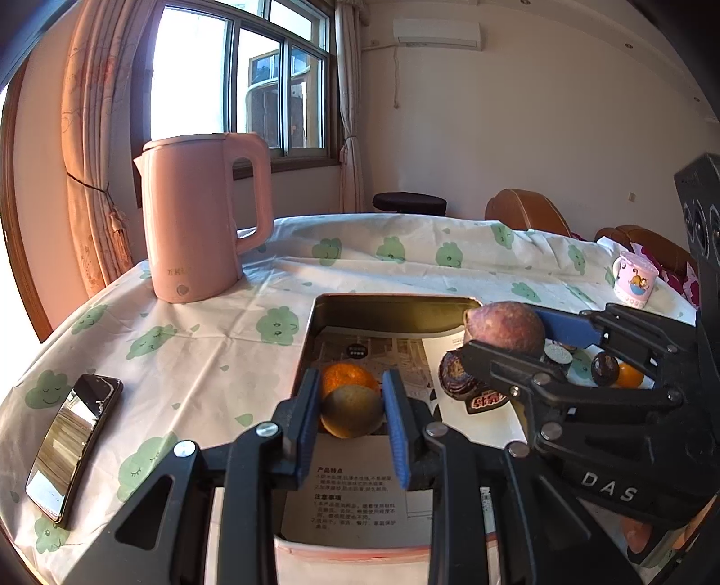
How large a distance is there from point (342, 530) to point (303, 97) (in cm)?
237.0

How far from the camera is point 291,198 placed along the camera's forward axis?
5.471 ft

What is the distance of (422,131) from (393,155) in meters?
0.364

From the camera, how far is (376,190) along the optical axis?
2.487 meters

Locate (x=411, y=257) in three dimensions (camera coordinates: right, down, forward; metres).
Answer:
(0.090, -0.078, 0.410)

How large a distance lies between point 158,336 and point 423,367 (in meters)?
0.278

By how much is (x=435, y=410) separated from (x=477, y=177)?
250.6 cm

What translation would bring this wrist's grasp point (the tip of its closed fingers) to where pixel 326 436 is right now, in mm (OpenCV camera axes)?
(-17, 50, 36)

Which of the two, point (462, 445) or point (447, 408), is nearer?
point (462, 445)

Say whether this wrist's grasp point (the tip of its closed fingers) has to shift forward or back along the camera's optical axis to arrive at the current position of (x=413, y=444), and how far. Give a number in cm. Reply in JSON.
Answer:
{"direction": "back", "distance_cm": 5.8}

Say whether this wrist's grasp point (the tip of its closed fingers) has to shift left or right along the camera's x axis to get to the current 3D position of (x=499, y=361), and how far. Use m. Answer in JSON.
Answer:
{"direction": "right", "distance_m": 0.063}

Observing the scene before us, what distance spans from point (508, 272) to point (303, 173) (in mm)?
1698

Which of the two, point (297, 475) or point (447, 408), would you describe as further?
point (447, 408)

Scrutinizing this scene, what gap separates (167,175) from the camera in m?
0.241

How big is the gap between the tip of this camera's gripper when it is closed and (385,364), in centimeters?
10.4

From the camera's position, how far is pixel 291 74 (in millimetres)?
1434

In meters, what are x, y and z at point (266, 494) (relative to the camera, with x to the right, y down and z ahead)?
(-0.022, 0.047, 0.055)

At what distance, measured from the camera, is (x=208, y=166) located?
0.268 m

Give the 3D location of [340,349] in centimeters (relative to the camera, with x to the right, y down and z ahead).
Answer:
(-1.0, 3.7, 24.3)

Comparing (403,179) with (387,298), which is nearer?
(387,298)

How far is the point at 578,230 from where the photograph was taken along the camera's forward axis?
1876 millimetres

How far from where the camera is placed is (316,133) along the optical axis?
6.367 ft

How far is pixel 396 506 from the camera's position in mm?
124

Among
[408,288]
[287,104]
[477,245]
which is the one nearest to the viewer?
[408,288]

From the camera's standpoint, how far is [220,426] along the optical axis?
166 millimetres

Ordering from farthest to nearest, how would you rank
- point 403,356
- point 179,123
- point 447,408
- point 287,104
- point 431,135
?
point 431,135 → point 287,104 → point 179,123 → point 403,356 → point 447,408

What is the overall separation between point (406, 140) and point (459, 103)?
24.77 inches
